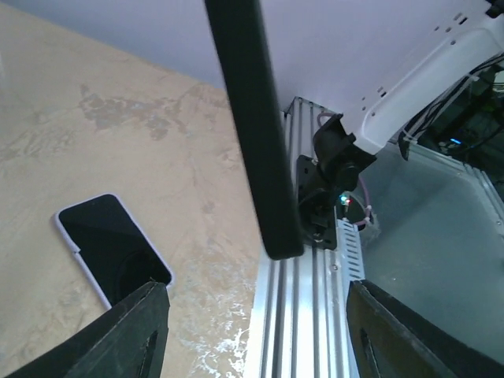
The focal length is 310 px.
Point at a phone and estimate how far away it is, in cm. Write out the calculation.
Position in the image: (118, 257)
Edge pixels: (83, 268), (142, 231)
Span in the image = √((142 - 83)² + (268 - 231)²) = 70 px
True span ≈ 7.5 cm
Depth = focal length × true span / span in the image = 310 × 7.5 / 70 = 33.2 cm
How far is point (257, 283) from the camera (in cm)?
40.0
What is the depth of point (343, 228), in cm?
52.1
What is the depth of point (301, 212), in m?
0.50
